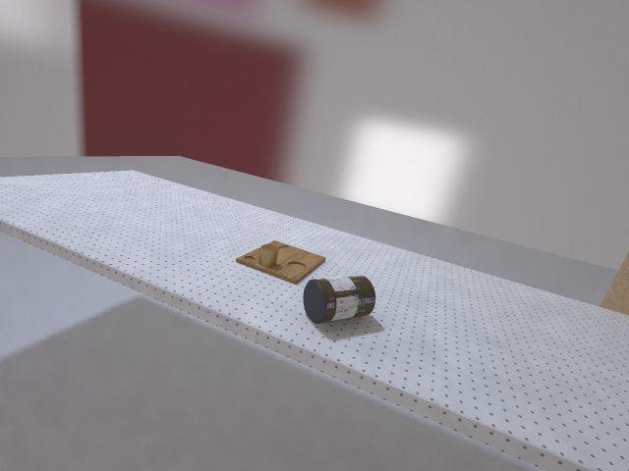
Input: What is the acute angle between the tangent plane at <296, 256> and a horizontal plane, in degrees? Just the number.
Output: 0
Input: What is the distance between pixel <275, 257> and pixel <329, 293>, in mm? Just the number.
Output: 216
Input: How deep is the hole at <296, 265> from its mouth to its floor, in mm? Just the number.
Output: 6
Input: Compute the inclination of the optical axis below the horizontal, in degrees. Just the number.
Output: 18
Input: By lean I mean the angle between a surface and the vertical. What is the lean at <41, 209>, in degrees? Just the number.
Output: 90
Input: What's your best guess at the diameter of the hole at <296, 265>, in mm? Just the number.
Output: 44
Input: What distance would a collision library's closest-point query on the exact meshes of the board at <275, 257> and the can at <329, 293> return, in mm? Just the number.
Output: 86
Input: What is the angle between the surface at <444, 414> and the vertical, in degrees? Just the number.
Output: 1
